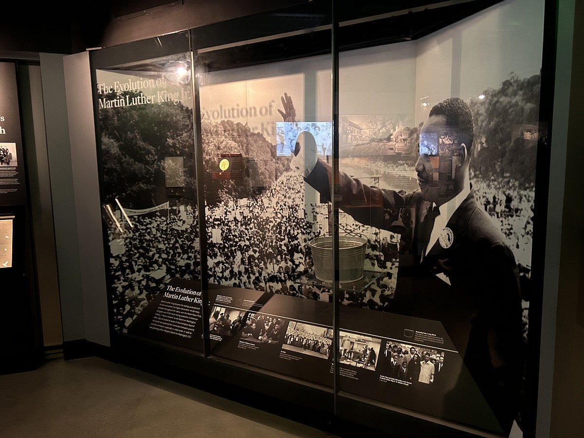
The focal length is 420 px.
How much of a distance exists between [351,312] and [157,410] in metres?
1.48

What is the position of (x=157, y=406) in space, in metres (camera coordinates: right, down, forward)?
(-0.92, 1.29, 2.91)

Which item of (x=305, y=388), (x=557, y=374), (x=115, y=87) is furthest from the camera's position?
(x=115, y=87)

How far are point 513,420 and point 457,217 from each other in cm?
101

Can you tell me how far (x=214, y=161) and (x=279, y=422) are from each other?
1.79m

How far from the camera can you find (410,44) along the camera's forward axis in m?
2.30

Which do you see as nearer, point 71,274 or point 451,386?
point 451,386

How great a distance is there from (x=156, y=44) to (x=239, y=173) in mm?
1092

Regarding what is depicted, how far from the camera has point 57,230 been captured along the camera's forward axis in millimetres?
3545

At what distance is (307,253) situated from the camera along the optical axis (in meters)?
2.78

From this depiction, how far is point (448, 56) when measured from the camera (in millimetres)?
2141

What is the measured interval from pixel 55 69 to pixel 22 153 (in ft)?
2.37

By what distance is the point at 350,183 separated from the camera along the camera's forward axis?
8.11 feet

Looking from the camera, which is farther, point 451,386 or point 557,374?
point 451,386

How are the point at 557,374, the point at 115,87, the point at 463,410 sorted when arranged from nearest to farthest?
1. the point at 557,374
2. the point at 463,410
3. the point at 115,87

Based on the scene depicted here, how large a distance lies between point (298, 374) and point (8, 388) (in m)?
2.25

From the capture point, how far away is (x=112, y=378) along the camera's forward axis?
3.32 m

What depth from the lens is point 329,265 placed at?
2.62 m

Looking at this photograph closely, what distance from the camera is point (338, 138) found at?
244cm

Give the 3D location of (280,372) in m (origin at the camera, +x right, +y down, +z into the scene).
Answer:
(-0.08, 1.02, 2.82)

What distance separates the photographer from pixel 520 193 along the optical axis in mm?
1948

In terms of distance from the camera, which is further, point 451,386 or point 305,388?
point 305,388

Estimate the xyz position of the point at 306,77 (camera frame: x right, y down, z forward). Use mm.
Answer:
(93, -887, 2654)
